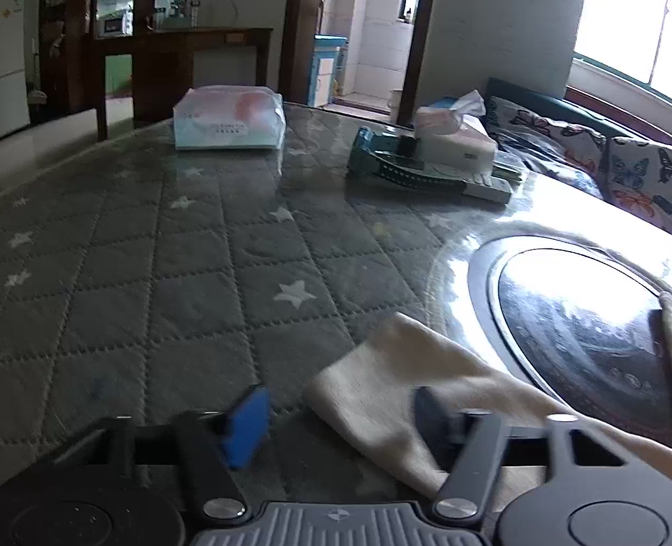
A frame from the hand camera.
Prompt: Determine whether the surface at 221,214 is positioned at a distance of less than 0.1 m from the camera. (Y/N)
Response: N

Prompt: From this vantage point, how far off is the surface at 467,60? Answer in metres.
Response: 1.801 m

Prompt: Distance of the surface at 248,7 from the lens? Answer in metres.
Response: 2.045 m

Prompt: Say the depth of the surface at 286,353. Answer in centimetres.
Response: 19.5 cm

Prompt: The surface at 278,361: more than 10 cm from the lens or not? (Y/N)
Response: Y

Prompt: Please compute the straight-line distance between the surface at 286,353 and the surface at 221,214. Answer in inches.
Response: 5.9 in

